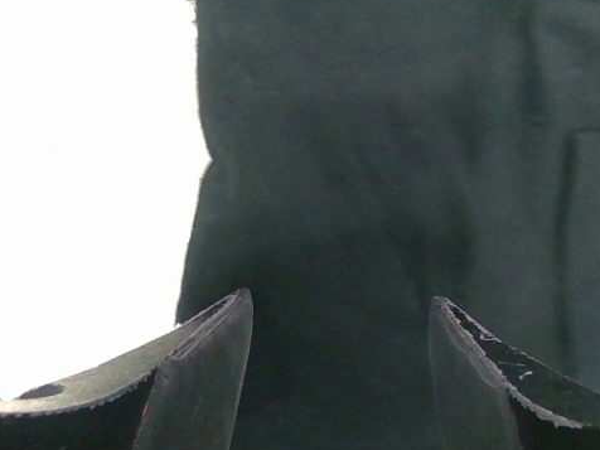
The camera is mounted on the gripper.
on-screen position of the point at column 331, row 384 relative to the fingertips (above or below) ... below
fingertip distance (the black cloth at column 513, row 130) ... 9.4cm
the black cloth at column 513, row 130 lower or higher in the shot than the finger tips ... higher
